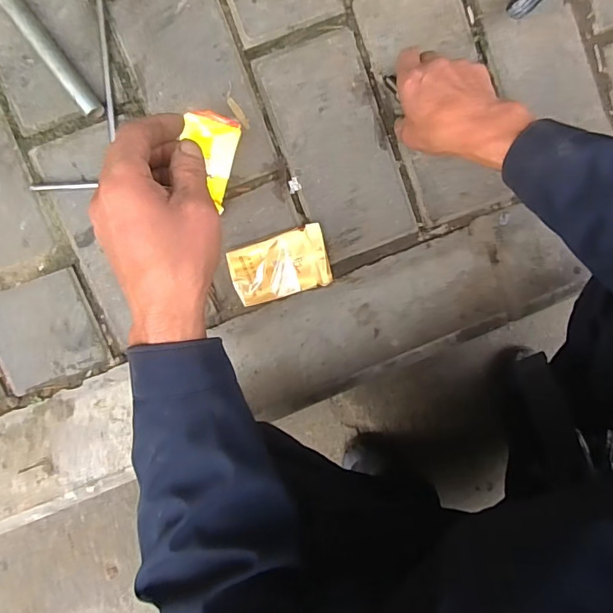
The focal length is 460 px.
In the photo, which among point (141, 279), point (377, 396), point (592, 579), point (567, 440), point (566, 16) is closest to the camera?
point (592, 579)

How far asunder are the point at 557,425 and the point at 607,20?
0.46 meters

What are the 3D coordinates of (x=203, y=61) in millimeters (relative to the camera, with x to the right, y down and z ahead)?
(-110, -265, 499)

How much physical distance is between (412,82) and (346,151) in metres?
0.12

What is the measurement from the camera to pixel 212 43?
1.626 ft

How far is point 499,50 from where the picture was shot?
1.627ft

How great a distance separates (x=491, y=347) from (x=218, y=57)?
0.57 metres

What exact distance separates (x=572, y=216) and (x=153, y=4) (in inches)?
18.41

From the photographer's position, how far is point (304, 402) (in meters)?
0.57

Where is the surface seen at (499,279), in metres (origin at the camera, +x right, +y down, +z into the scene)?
(0.233, -0.033, 0.537)

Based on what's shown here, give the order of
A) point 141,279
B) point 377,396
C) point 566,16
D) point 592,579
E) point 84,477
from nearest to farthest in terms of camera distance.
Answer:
point 592,579, point 141,279, point 566,16, point 84,477, point 377,396

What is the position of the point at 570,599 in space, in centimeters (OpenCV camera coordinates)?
(11.6, 12.8, 19.9)

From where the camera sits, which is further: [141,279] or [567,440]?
[567,440]

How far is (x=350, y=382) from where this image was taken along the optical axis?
0.56 meters

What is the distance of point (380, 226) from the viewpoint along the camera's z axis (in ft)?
1.72

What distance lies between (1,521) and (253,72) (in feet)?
1.99

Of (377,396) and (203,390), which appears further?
(377,396)

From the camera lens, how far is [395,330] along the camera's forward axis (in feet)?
1.79

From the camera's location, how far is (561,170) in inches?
12.86

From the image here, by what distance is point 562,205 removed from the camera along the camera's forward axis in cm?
33.4

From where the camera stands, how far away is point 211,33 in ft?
1.62

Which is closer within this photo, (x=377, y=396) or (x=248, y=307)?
(x=248, y=307)

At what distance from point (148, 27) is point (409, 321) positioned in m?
0.43
